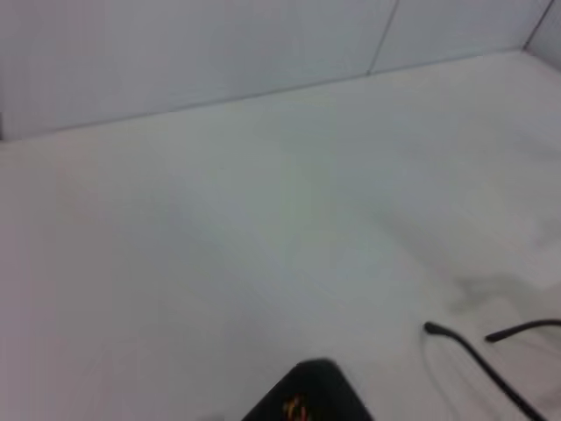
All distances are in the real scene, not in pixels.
Query: Please compute the straight-line distance between the spot at (52, 221) and the spot at (531, 38). No need to be exact.
Result: 75 centimeters
Query: How far away from the viewer does the spot at (289, 304) sit? No need to be exact.
Result: 33 centimeters
Query: Which is farther away in this picture, the spot at (52, 221) or the spot at (531, 38)?
Result: the spot at (531, 38)
Query: Has the spot at (132, 82) got more than 80 centimeters of space between it and the camera? Answer yes or no.
Result: no
